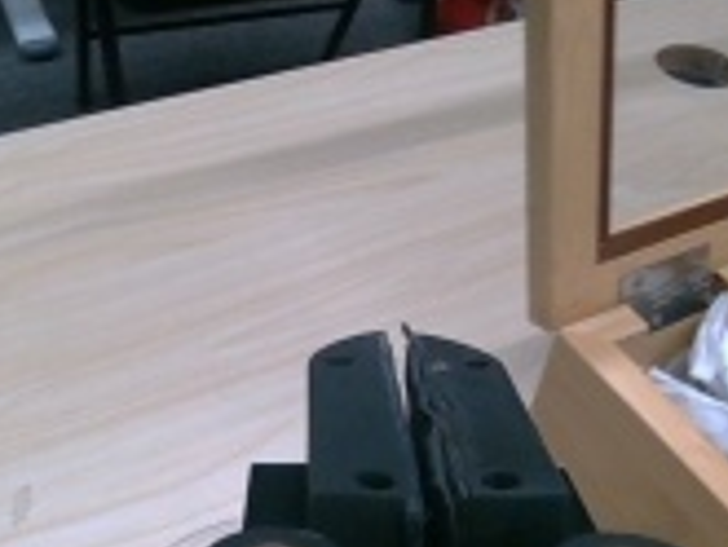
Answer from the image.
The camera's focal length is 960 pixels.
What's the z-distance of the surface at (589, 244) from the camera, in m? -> 0.299 meters
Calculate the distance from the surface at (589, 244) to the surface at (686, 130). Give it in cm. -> 5.1 centimeters
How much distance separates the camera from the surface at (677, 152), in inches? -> 12.3 inches
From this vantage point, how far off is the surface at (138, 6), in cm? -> 116.7 centimeters
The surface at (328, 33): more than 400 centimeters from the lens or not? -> no
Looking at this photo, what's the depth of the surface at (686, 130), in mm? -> 313 millimeters
